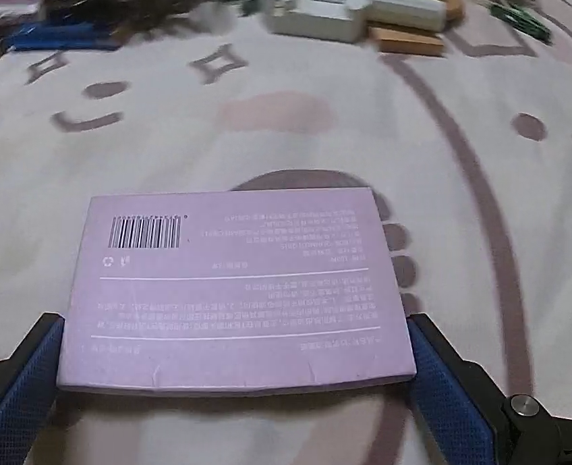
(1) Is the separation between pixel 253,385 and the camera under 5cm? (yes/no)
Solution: no
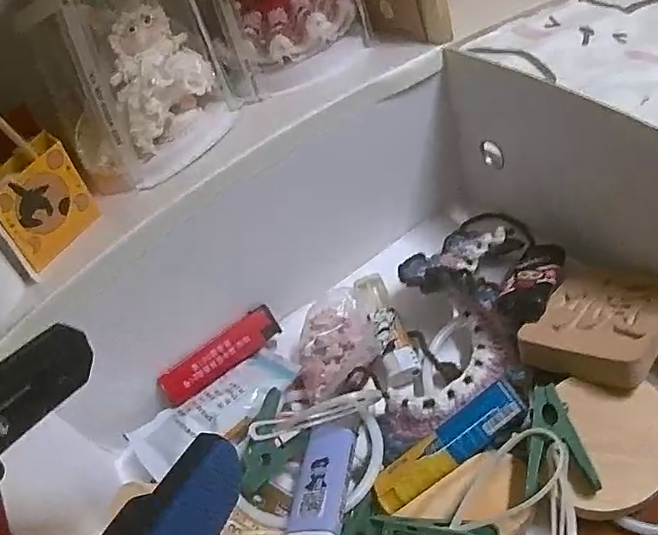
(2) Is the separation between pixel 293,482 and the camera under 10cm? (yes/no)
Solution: no
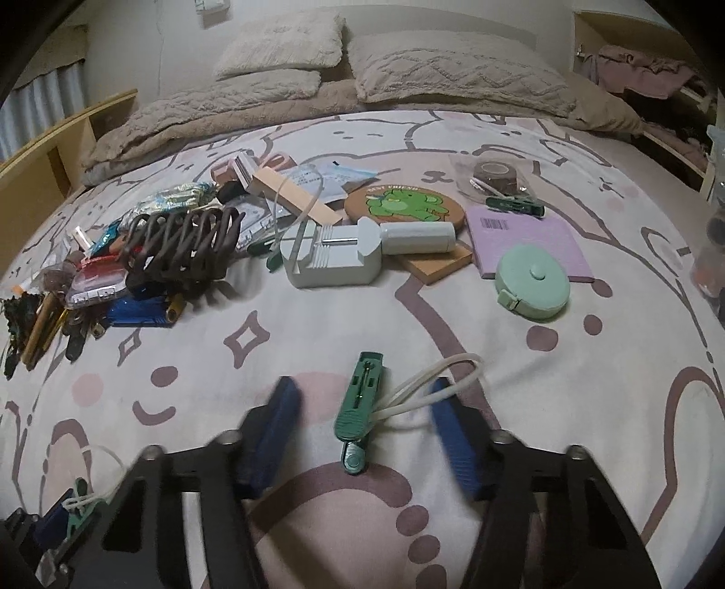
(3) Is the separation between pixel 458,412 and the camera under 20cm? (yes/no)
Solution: yes
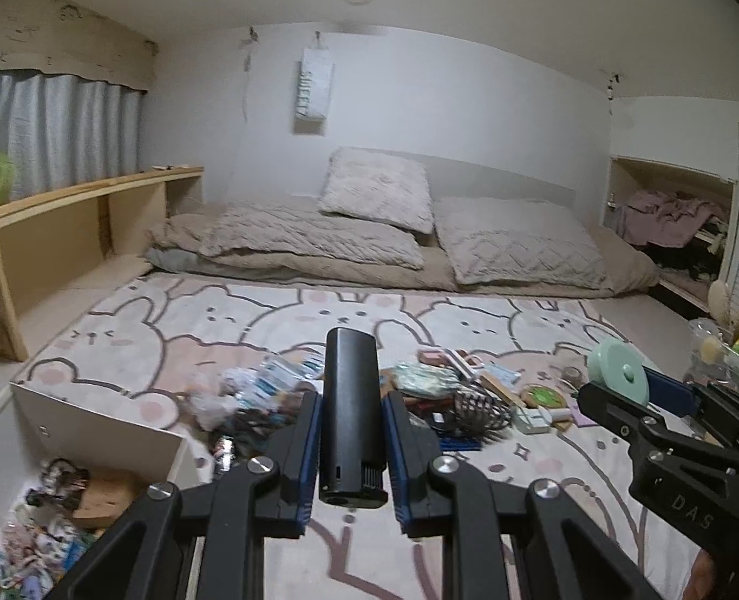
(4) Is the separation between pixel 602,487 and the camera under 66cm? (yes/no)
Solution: yes
